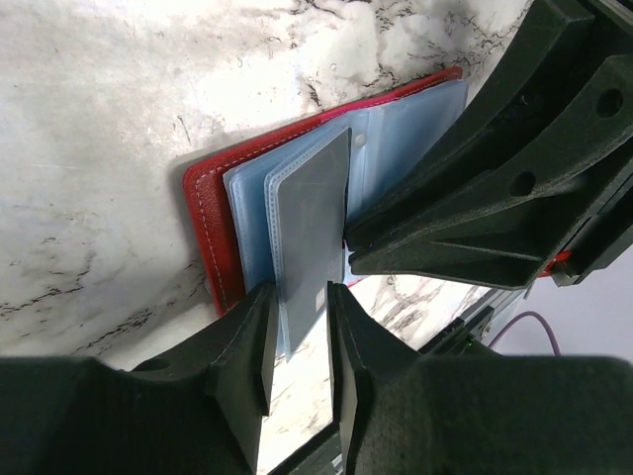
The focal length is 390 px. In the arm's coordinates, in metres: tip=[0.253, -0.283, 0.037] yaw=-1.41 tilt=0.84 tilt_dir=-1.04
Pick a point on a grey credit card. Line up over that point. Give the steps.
Grey credit card: pixel (312, 228)
Where the gripper would land: (288, 282)
Error right in the picture ≈ 0.016 m
Error up in the picture ≈ 0.018 m
Picture right, in the arm's axes = (cos(yaw), sin(yaw)) = (cos(-1.41), sin(-1.41)) = (0.160, -0.987)
Picture up, in the arm's axes = (-sin(yaw), cos(yaw)) = (0.987, 0.160)
Move = error right × picture right + error up × picture up = 0.016 × (0.160, -0.987) + 0.018 × (0.987, 0.160) = (0.020, -0.013) m
New position = tip + move = (0.253, -0.283) + (0.020, -0.013) = (0.273, -0.296) m
Distance to move = √(0.020² + (-0.013)²) = 0.024 m
Lined up already (within 0.02 m)? 0.024 ≥ 0.02, so no
